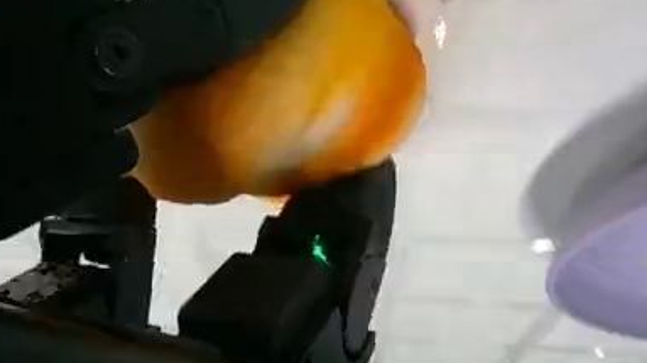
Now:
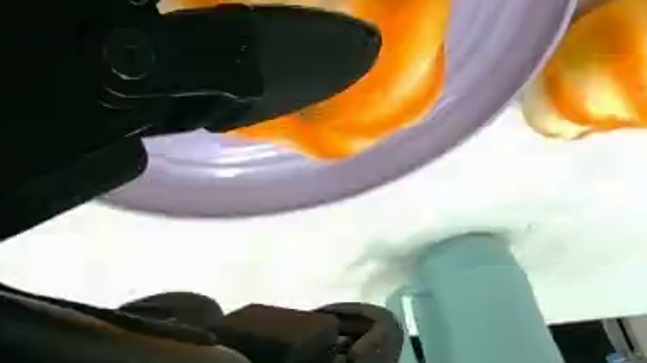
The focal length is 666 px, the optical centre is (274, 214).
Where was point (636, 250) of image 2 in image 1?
out of view
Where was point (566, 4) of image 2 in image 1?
out of view
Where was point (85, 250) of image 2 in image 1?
[531, 321]
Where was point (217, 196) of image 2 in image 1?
out of view
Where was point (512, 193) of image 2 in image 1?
out of view
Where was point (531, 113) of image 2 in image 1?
out of view
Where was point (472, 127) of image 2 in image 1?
out of view
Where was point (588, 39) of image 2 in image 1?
out of view
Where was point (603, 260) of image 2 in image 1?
out of view
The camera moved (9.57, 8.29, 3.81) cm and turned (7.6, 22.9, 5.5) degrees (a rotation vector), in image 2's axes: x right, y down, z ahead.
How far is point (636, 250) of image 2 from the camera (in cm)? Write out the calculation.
In image 1: out of view, so can't triangulate
Estimated depth ≈ 46.2 cm
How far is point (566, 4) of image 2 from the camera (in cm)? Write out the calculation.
In image 1: out of view, so can't triangulate
Estimated depth ≈ 20.6 cm
